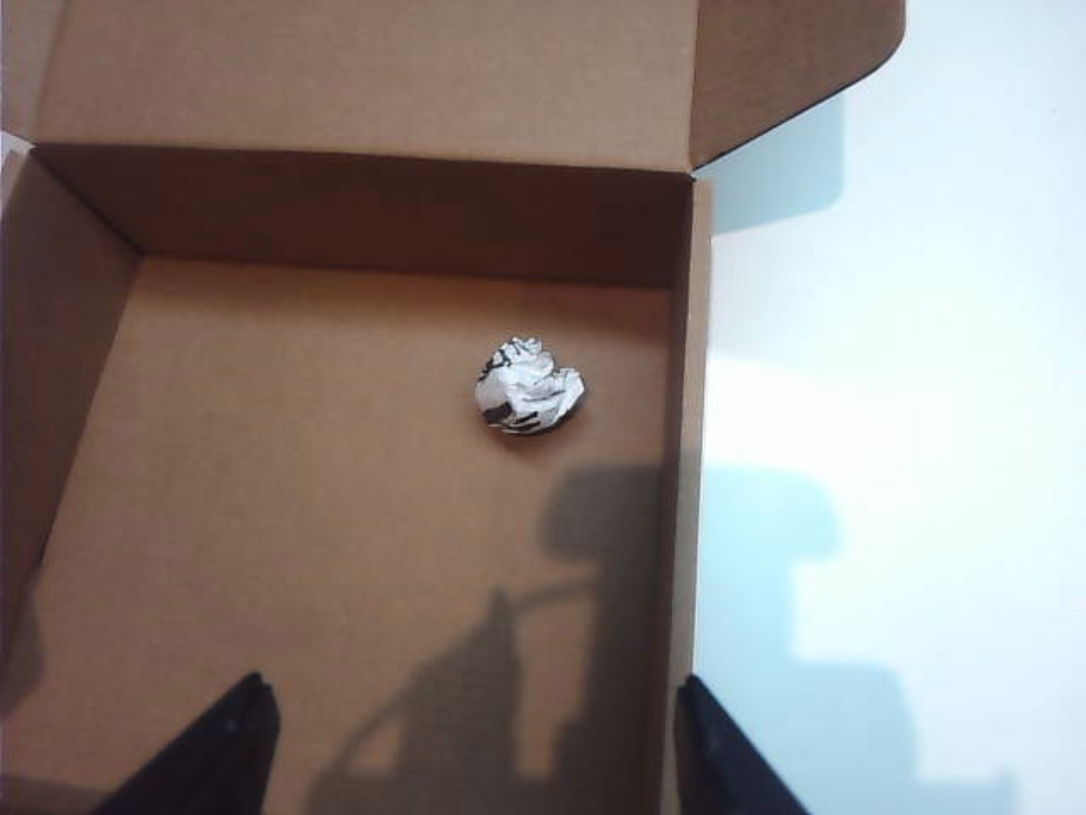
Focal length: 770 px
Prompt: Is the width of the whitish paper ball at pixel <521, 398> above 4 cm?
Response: nope

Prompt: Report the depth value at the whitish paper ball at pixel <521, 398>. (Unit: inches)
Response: 9.0 in

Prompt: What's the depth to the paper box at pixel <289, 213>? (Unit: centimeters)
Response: 24.8 cm

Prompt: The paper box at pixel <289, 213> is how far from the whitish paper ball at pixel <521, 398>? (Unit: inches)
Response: 3.8 in

